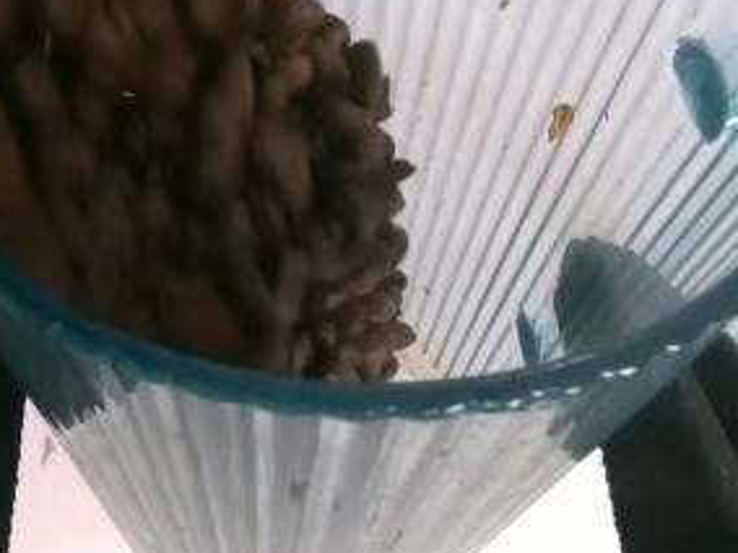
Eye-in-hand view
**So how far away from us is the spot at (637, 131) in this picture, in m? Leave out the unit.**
0.118

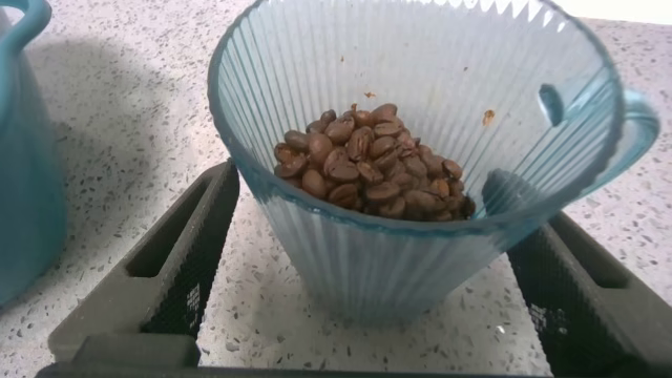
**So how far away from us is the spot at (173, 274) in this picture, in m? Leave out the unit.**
0.078

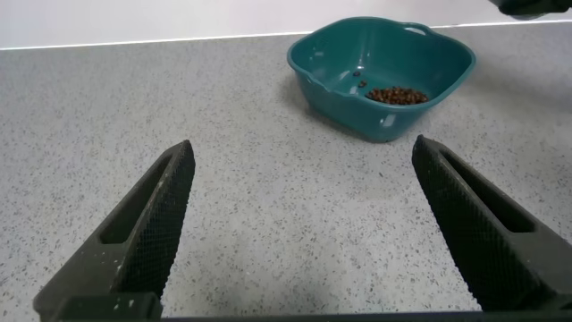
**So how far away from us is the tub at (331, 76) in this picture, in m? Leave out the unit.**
0.459

